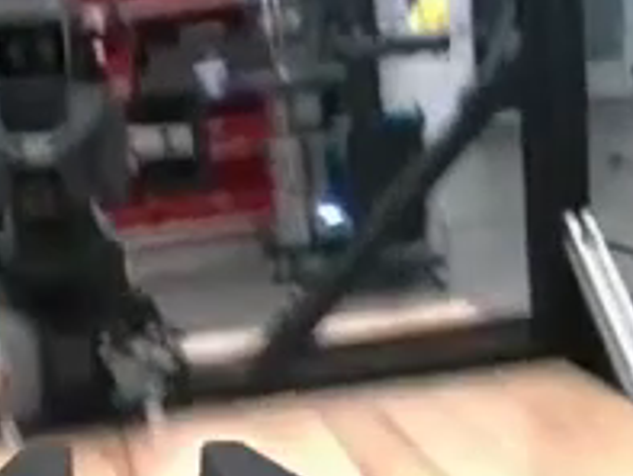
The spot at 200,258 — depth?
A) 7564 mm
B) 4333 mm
B
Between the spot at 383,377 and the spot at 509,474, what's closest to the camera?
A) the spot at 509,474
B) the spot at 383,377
A
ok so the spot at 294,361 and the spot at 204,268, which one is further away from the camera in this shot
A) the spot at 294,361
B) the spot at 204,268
B
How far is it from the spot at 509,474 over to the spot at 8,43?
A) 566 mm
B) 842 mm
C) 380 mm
C
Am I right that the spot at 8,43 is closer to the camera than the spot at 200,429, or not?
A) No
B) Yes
B
